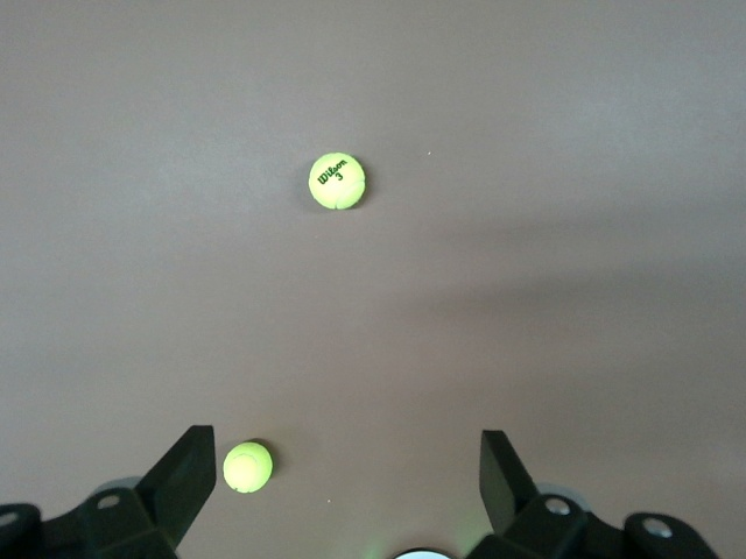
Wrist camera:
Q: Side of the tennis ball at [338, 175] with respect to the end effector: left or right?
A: Left.
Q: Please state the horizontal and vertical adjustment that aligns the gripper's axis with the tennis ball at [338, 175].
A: Left: 3.5 centimeters and up: 15.8 centimeters.
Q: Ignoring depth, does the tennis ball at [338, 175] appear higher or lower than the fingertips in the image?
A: Higher.
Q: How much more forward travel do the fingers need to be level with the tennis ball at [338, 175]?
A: 38.3 centimeters.
